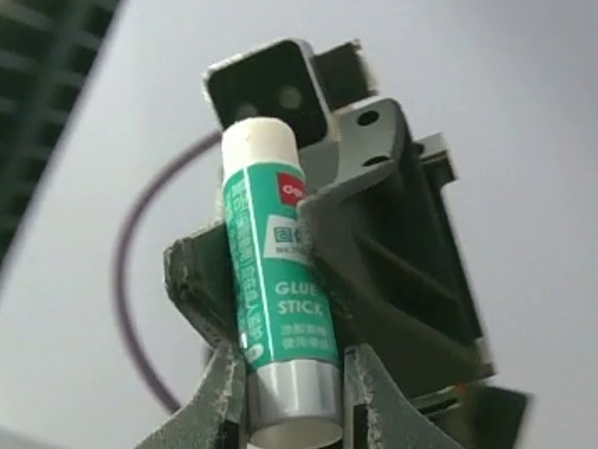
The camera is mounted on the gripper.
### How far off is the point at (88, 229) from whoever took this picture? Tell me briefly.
Depth: 91.3 cm.

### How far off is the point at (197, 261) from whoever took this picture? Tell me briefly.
Depth: 14.9 cm.

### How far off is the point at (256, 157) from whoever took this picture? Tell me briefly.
Depth: 16.6 cm.

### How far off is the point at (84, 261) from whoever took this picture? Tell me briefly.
Depth: 91.9 cm.

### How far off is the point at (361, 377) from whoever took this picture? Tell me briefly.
Depth: 13.3 cm.

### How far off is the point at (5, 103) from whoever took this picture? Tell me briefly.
Depth: 292.0 cm.

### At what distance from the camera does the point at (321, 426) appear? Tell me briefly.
Maybe 13.8 cm.

